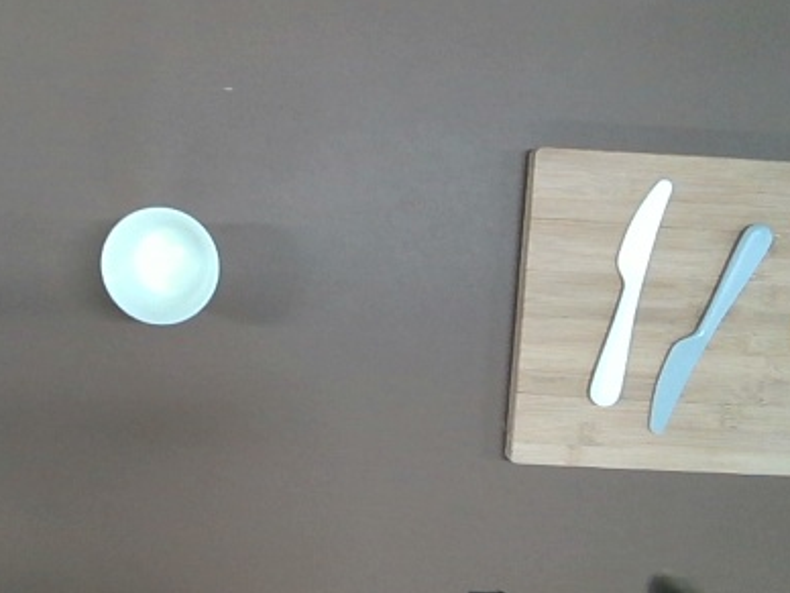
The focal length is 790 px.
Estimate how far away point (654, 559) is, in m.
0.62
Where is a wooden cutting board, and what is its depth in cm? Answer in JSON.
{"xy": [719, 418], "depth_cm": 60.0}
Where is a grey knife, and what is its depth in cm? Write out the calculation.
Location: (709, 327)
Endpoints: (647, 424), (762, 224)
Span in the image = √((762 − 647)² + (424 − 224)²) = 231 px
Physical span ≈ 17.1 cm
Distance = focal length × physical span / span in the image = 790 × 17.1 / 231 = 58.5 cm
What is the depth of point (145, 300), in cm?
55.8
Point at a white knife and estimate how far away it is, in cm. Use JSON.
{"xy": [628, 322], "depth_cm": 58.8}
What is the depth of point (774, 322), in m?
0.59
